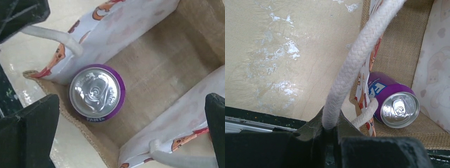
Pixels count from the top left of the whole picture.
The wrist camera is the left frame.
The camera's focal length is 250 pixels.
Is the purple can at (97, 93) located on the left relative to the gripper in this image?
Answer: Yep
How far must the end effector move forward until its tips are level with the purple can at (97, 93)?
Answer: 6.3 centimeters more.
